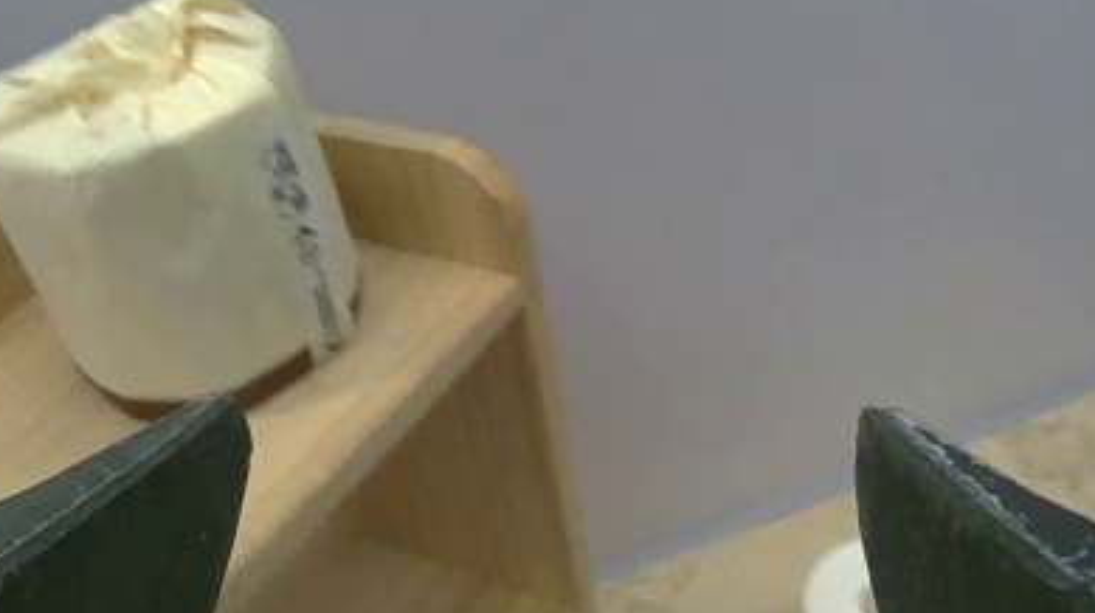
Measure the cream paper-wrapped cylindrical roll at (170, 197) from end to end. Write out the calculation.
Real size ≈ 13.4 cm
Edges: (95, 25), (251, 384)
Size in pixels = sqrt((251 - 95)^2 + (384 - 25)^2) = 391 px
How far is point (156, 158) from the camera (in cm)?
33.0
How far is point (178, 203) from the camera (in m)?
0.34
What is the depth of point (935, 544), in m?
0.11
